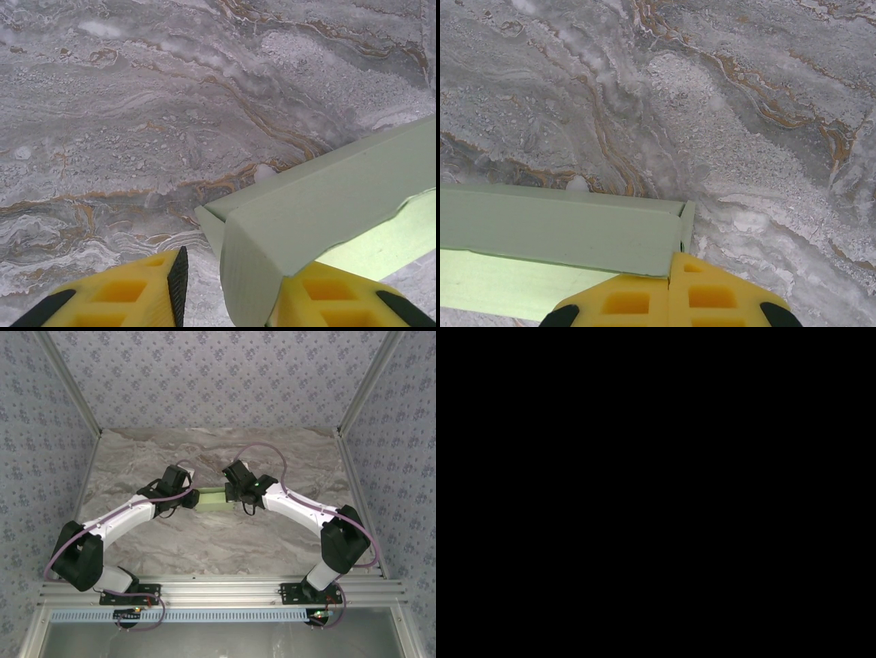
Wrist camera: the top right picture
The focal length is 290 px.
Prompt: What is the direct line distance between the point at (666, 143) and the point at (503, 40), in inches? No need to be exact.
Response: 7

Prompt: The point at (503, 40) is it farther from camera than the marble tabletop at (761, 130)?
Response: Yep.

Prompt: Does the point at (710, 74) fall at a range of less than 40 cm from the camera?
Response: Yep.

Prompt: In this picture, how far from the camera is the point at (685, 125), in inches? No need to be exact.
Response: 9

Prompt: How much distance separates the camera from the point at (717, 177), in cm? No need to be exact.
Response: 22

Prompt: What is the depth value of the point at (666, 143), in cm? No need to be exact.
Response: 23

